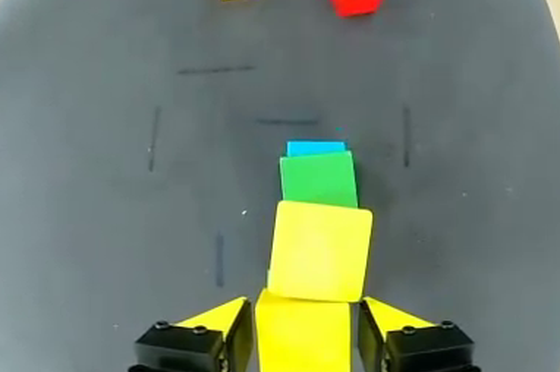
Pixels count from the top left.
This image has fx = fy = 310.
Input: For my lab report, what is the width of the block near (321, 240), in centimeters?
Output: 2.9
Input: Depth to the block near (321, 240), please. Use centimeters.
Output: 9.5
